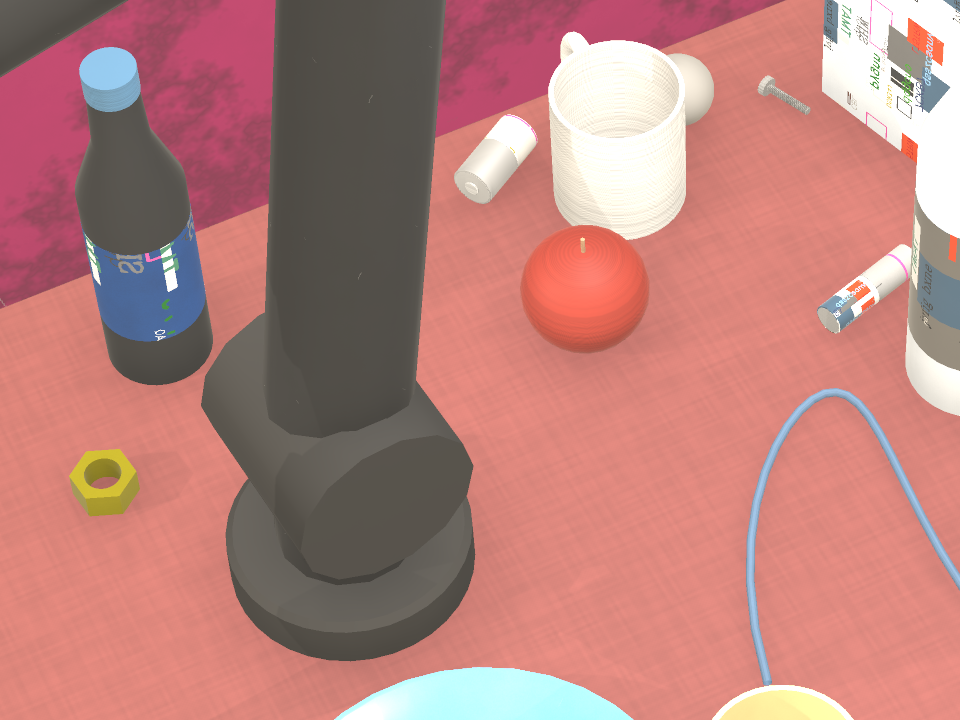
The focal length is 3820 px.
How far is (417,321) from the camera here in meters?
1.895

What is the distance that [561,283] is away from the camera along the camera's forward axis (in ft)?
6.880

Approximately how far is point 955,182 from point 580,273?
0.779 ft

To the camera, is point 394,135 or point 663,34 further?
point 663,34

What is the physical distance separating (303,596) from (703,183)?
37.9cm

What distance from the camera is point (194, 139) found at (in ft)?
7.878

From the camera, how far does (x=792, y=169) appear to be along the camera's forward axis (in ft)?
7.279

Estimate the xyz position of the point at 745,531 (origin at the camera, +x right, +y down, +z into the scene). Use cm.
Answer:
(14.3, 9.3, 206.3)

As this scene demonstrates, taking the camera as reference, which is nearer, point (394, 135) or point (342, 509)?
point (394, 135)

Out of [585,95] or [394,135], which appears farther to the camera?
[585,95]

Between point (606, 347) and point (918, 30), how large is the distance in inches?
9.79

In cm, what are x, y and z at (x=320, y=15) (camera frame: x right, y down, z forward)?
(-7.1, -15.4, 170.7)

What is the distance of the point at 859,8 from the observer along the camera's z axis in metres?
2.167

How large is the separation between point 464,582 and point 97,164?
0.295 m

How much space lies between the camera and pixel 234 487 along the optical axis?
209.9 cm

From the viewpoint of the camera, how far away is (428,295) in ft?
7.136

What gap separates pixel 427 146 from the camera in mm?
1792

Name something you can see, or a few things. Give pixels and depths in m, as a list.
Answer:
- bolt (770,88): 2.248 m
